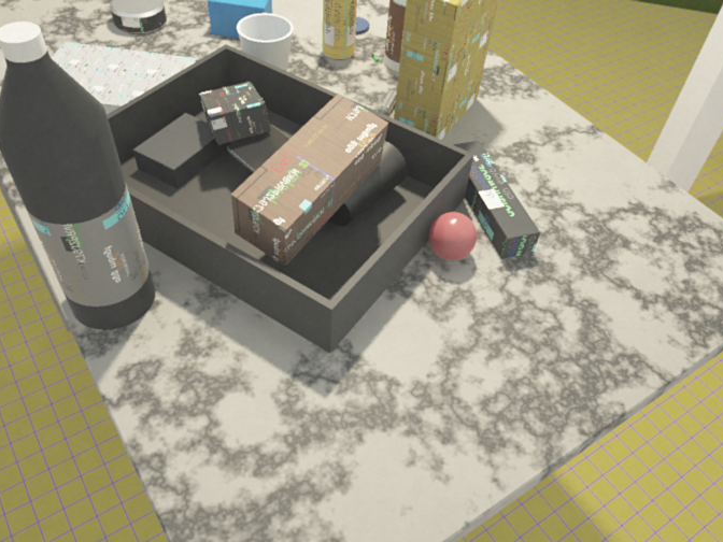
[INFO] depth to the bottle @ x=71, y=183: 0.551 m
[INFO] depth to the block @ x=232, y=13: 1.064 m
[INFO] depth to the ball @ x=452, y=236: 0.748 m
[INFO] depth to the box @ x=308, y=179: 0.686 m
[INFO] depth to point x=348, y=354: 0.692 m
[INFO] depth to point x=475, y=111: 0.997 m
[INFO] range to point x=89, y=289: 0.647 m
